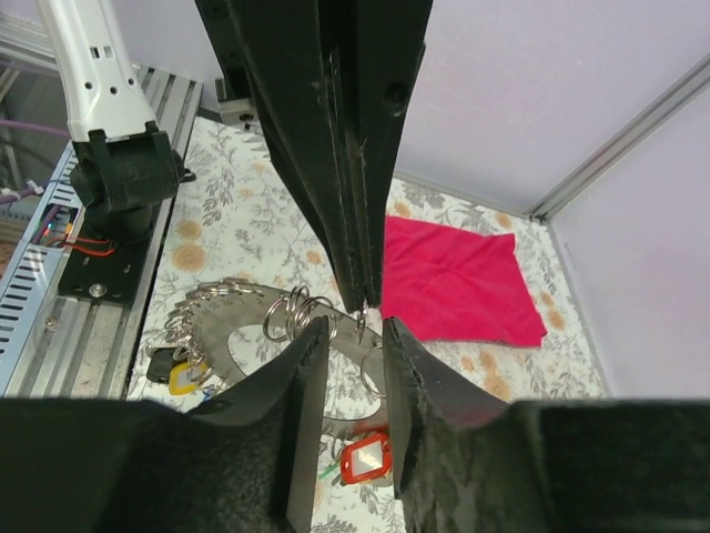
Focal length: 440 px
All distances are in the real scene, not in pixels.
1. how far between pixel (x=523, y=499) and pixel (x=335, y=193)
~0.114 m
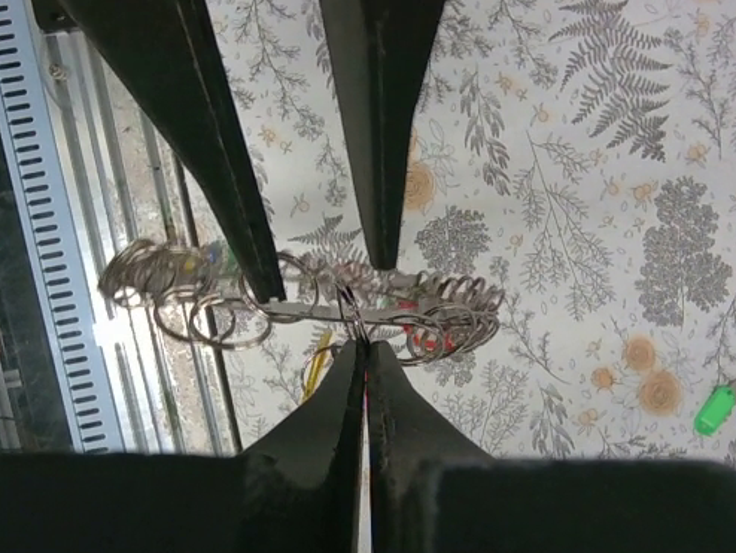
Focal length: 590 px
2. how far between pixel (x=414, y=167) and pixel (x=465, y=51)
~0.105 m
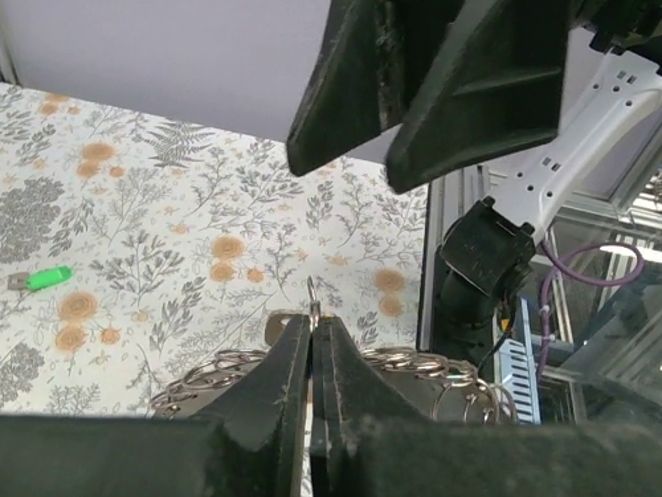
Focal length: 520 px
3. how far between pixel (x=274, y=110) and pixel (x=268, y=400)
~0.790 m
